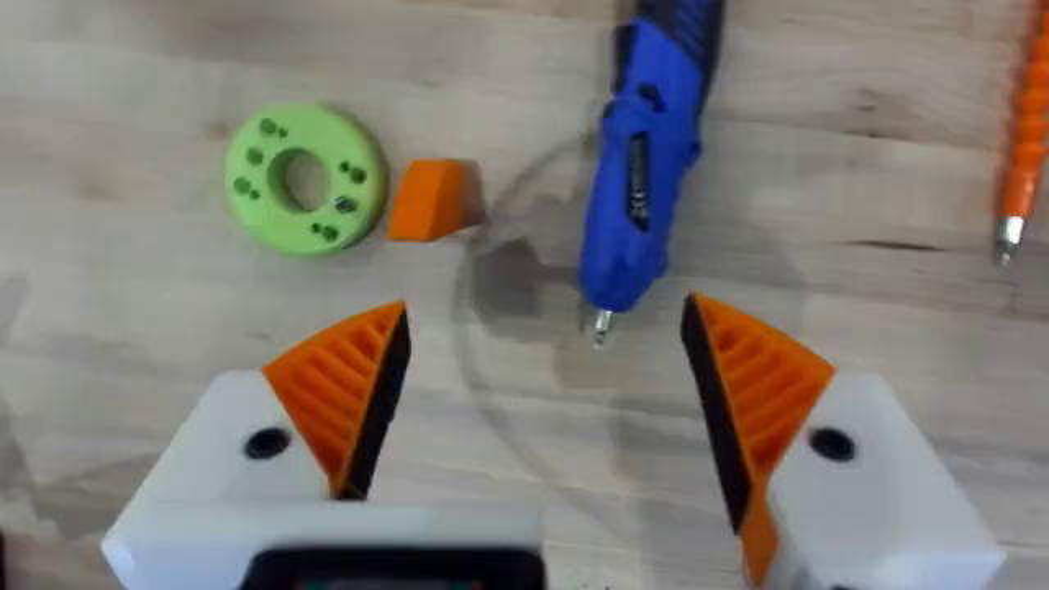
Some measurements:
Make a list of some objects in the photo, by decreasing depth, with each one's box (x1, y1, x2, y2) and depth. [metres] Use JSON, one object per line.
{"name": "green round disc", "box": [226, 105, 385, 256], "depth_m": 0.348}
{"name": "blue electric screwdriver", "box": [580, 0, 724, 347], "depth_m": 0.302}
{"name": "orange plastic block", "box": [387, 159, 470, 243], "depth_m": 0.285}

